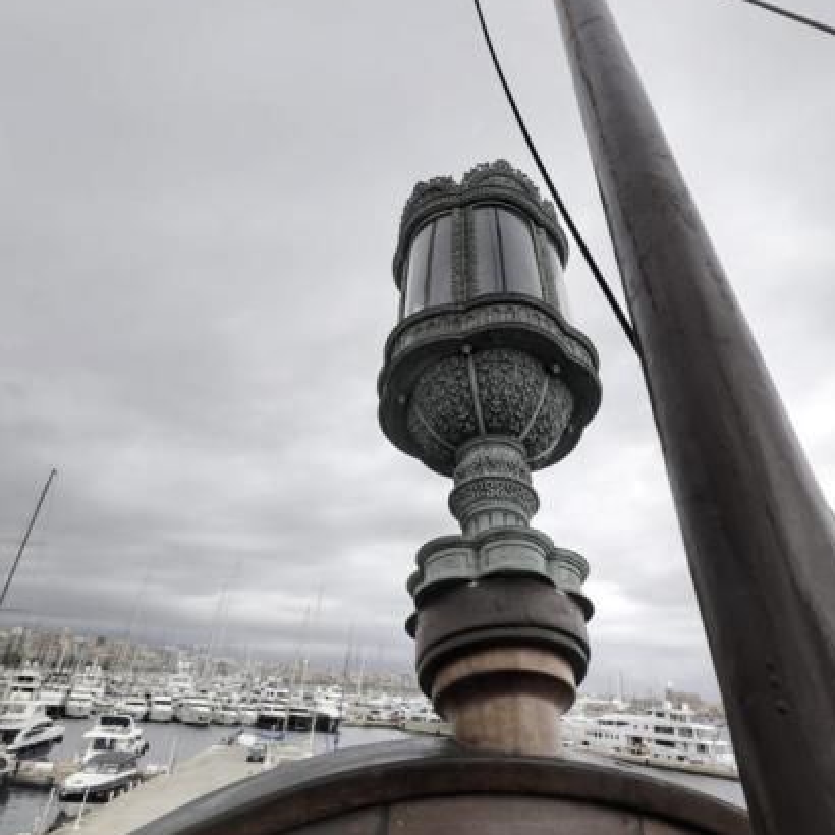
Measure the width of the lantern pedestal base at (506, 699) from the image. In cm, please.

approx. 35.6 centimetres

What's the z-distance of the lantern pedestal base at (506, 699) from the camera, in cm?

approx. 180.5 centimetres

